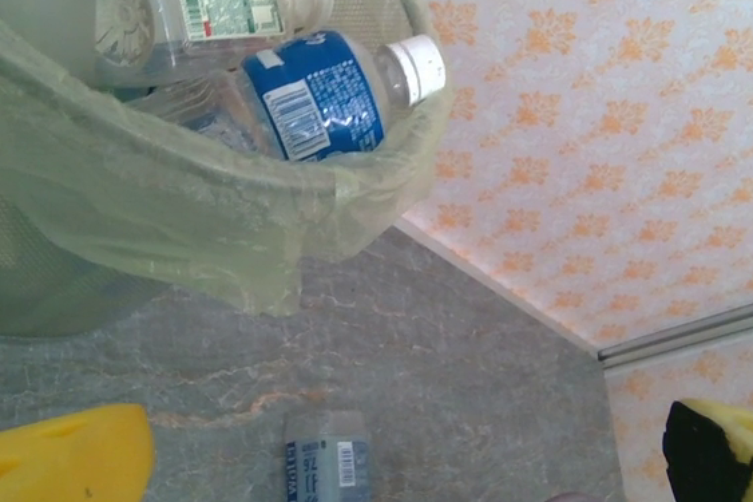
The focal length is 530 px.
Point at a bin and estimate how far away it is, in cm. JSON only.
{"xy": [107, 205], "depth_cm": 16.2}
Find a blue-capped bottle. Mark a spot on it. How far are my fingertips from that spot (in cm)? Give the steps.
Where the fingertips would meet: pixel (404, 427), depth ≈ 9.4 cm
Blue-capped bottle: pixel (328, 451), depth ≈ 42.1 cm
Forward = object depth - fingertip depth = 42.1 - 9.4 = 32.7 cm
Right of the fingertips ≈ -5.7 cm
Down from the fingertips ≈ 14.1 cm
Distance = sqrt(forward^2 + right^2 + down^2) = sqrt(32.7^2 + (-5.7)^2 + 14.1^2) = 36.1 cm
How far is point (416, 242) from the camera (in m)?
0.71
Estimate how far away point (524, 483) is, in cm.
64.9
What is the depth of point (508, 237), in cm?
76.1
